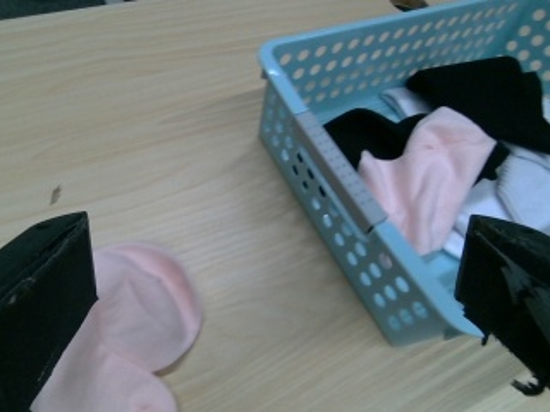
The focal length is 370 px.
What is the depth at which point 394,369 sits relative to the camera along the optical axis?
24.0 cm

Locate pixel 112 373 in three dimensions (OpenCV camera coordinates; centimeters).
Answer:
(-9.4, 9.7, 20.6)

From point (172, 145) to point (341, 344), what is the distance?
0.636ft

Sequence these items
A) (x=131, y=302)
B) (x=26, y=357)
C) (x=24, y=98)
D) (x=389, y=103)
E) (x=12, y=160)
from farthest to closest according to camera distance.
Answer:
(x=389, y=103)
(x=24, y=98)
(x=12, y=160)
(x=131, y=302)
(x=26, y=357)

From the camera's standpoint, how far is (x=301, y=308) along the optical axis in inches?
9.77

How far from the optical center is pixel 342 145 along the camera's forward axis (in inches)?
12.26

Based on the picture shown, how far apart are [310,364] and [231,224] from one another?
10.7cm

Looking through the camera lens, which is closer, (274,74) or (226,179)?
(274,74)

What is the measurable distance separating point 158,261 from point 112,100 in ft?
0.515

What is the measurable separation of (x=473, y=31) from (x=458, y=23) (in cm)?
3.4

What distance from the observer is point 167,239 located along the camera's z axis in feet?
0.836

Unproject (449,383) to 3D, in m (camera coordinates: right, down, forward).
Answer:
(0.108, 0.111, 0.243)

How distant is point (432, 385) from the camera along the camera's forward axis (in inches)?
9.45

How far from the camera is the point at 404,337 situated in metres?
0.228

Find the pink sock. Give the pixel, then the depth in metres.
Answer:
[136, 328], 0.220 metres

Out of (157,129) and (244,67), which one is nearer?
(157,129)

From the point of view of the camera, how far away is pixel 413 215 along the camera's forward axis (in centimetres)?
27.7

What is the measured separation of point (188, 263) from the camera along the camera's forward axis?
0.249m
